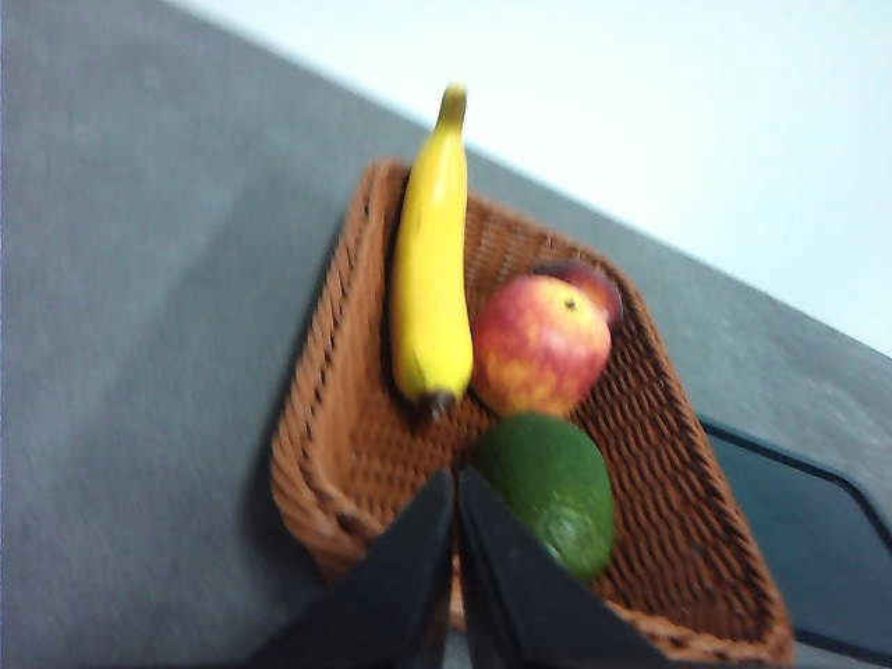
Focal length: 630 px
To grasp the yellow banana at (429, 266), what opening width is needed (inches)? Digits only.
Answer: 1.5
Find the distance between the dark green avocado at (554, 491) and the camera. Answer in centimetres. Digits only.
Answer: 22.9
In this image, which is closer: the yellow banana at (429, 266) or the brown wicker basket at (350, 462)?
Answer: brown wicker basket
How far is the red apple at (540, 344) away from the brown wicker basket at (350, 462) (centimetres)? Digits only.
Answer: 10.3
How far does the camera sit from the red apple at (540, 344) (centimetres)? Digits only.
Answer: 29.9
